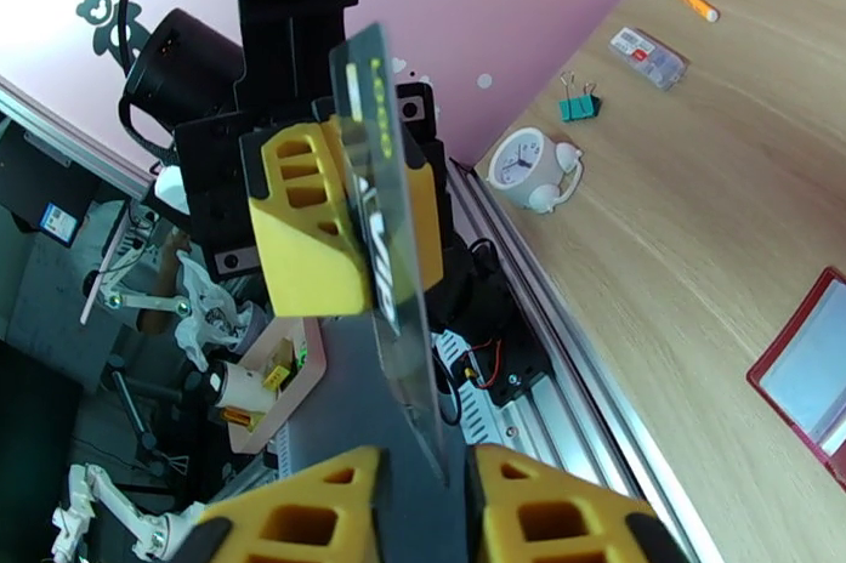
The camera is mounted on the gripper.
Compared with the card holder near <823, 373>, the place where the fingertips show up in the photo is lower.
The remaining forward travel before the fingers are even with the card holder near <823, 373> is 10.9 centimeters.
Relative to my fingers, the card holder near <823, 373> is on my right.
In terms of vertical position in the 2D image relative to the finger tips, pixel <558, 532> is further down.
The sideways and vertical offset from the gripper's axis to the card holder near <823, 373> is 26.7 centimeters to the right and 12.2 centimeters down.
